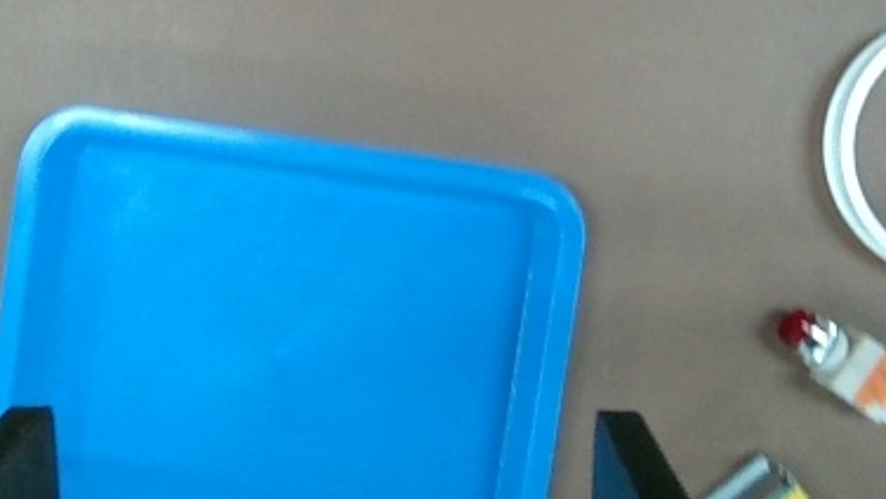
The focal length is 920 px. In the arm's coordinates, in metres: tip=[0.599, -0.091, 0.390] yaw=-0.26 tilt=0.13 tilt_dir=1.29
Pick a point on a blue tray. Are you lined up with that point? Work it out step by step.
Blue tray: pixel (293, 347)
Spot straight below the gripper: (366, 243)
Gap right in the image ≈ -0.046 m
Gap up in the image ≈ -0.063 m
Image right, in the arm's axes = (cos(yaw), sin(yaw)) = (cos(-0.26), sin(-0.26)) = (0.966, -0.257)
Image up, in the arm's axes = (-sin(yaw), cos(yaw)) = (0.257, 0.966)
Move = gap right × image right + gap up × image up = -0.046 × (0.966, -0.257) + (-0.063) × (0.257, 0.966) = (-0.061, -0.049) m
Goal = tip + move = (0.599, -0.091) + (-0.061, -0.049) = (0.538, -0.140) m
Length of the move = √((-0.061)² + (-0.049)²) = 0.078 m
Lined up (within 0.02 m)? 0.078 ≥ 0.02, so no
